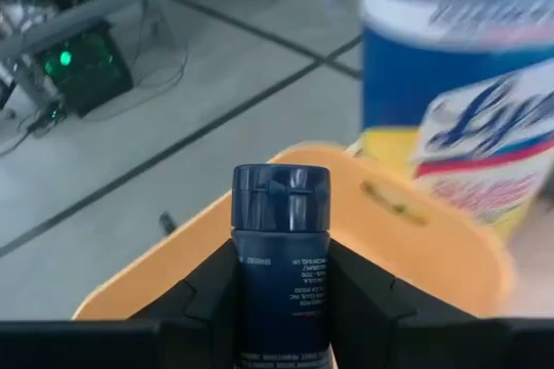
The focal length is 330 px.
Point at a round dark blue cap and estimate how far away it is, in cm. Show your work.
Location: (281, 193)
Edge pixels: (232, 197), (329, 197)
Size in pixels = 329 - 232 = 97 px
True size ~ 2.7 cm
Depth = focal length * true size / size in pixels = 330 * 2.7 / 97 = 9.2 cm
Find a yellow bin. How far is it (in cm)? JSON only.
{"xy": [416, 237], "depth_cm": 20.2}
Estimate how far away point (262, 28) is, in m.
2.640
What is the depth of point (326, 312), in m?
0.089
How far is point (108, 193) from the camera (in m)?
1.734
